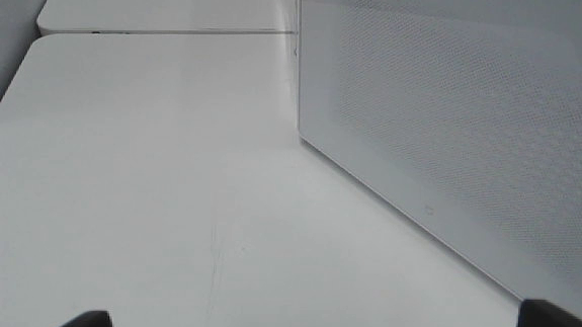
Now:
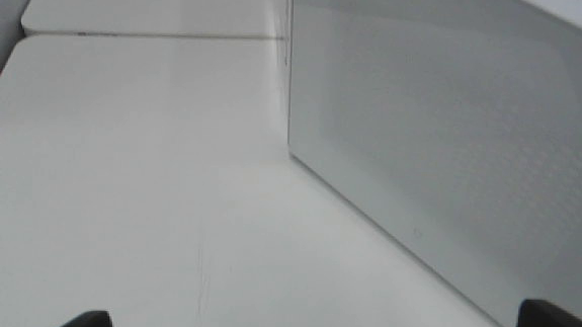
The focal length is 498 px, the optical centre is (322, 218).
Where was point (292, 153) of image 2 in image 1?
[302, 138]
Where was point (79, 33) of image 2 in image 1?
[93, 32]
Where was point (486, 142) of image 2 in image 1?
[495, 109]
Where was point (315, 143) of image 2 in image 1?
[325, 126]
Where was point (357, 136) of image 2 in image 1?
[367, 115]
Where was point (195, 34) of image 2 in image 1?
[206, 30]
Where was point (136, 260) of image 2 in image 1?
[150, 243]
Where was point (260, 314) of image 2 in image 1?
[273, 292]
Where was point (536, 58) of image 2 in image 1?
[543, 17]
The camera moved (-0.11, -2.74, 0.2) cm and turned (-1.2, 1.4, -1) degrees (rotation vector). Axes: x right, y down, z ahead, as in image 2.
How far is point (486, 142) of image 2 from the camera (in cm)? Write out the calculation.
In image 1: (495, 109)
Lens distortion: small
Without the rotation = (495, 109) rotated by (1.2, -1.4, 1) degrees = (484, 102)
Disparity in y = 102 - 142 = -40 px
Pixels from centre = 102 - 218 = -116 px
Depth = (focal length × move down - pixels from centre × move ahead) / disparity = (498 × (-2.74) - (-116) × 0.2) / (-40) = (-1364.52 - (-23.2)) / (-40) = -1341.32 / (-40) = 33.5 cm
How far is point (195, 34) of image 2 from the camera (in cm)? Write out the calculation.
In image 1: (206, 30)
Lens distortion: small
Without the rotation = (206, 30) rotated by (1.2, -1.4, 1) degrees = (196, 15)
Disparity in y = 15 - 34 = -19 px
Pixels from centre = 15 - 218 = -203 px
Depth = (focal length × move down - pixels from centre × move ahead) / disparity = (498 × (-2.74) - (-203) × 0.2) / (-19) = (-1364.52 - (-40.6)) / (-19) = -1323.92 / (-19) = 69.7 cm
